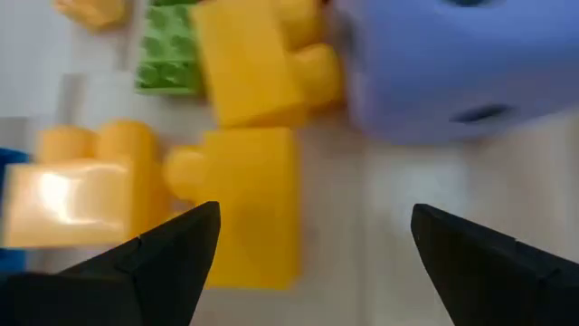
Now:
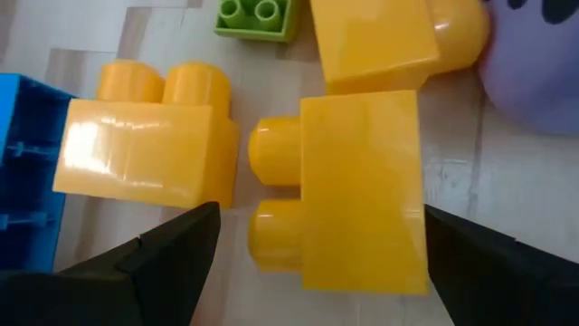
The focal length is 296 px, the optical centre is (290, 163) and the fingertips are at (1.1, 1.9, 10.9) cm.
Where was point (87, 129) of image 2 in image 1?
[31, 187]
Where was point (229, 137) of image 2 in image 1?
[155, 176]
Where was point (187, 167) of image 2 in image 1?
[118, 205]
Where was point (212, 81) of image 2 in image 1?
[136, 133]
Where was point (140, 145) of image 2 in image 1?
[78, 194]
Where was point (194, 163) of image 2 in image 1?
[123, 202]
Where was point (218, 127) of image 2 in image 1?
[142, 169]
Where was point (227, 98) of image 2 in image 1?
[151, 145]
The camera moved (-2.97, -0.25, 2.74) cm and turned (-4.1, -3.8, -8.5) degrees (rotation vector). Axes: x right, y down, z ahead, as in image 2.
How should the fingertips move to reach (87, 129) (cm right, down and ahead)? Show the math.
Same point in image 1: (31, 187)
Lens distortion: small
Corrected for the turn = (31, 187) rotated by (4.1, 3.8, 8.5) degrees = (64, 130)
Shift in x = 64 − 87 = -23 px
Pixels from centre = 64 − 290 = -226 px
Depth = (focal length × move right − pixels from centre × move ahead) / shift = (296 × (-2.97) − (-226) × 2.74) / (-23) = (-879.12 − (-619.24)) / (-23) = -259.88 / (-23) = 11.3 cm
Right of the camera = (x − centre x) × depth / focal length = (87 − 290) × 11.3 / 296 = -7.7 cm
Down from the camera = (y − centre y) × depth / focal length = (129 − 163) × 11.3 / 296 = -1.3 cm
Offset = (right, down, depth) − fingertips = (-7.7, -1.3, 11.3) − (1.1, 1.9, 10.9) = (-8.8, -3.2, 0.4) cm
If I closed now, would that point be between the fingertips? no
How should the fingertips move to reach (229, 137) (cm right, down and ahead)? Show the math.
Same point in image 1: (155, 176)
Lens distortion: small
Corrected for the turn = (155, 176) rotated by (4.1, 3.8, 8.5) degrees = (179, 137)
Shift in x = 179 − 229 = -50 px
Pixels from centre = 179 − 290 = -111 px
Depth = (focal length × move right − pixels from centre × move ahead) / shift = (296 × (-2.97) − (-111) × 2.74) / (-50) = (-879.12 − (-304.14)) / (-50) = -574.98 / (-50) = 11.5 cm
Right of the camera = (x − centre x) × depth / focal length = (229 − 290) × 11.5 / 296 = -2.4 cm
Down from the camera = (y − centre y) × depth / focal length = (137 − 163) × 11.5 / 296 = -1.0 cm
Offset = (right, down, depth) − fingertips = (-2.4, -1.0, 11.5) − (1.1, 1.9, 10.9) = (-3.5, -2.9, 0.6) cm
If I closed now, would that point be between the fingertips? no
